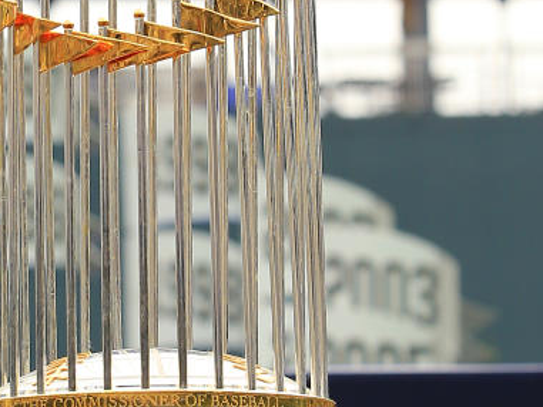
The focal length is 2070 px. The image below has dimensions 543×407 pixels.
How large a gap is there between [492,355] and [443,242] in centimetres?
244

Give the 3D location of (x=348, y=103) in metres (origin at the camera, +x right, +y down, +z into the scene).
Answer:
(0.53, -0.70, 14.41)

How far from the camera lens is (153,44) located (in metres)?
2.75

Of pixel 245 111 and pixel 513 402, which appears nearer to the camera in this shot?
pixel 245 111

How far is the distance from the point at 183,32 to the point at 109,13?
0.26 meters

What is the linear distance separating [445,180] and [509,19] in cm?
1126

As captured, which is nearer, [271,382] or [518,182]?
[271,382]

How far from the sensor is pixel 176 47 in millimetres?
2756

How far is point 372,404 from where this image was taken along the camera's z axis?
13.0 feet

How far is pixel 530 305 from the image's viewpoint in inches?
554

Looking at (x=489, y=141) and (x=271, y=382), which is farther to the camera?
(x=489, y=141)

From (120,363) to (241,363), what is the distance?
0.19 metres

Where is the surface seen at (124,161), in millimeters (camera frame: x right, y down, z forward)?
(-804, -230, 11362)

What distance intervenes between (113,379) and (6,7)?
542 mm

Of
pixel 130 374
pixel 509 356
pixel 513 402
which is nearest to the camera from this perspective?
pixel 130 374

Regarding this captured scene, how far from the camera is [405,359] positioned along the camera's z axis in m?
9.16

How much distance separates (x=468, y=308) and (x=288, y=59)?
8408 millimetres

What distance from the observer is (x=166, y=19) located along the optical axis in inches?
369

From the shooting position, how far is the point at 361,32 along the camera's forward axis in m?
24.2

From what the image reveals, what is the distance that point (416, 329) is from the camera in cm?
932

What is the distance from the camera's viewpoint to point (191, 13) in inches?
108

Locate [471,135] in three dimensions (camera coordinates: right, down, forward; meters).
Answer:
(1.37, -0.47, 14.40)

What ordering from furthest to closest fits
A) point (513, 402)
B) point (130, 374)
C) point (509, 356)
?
point (509, 356)
point (513, 402)
point (130, 374)
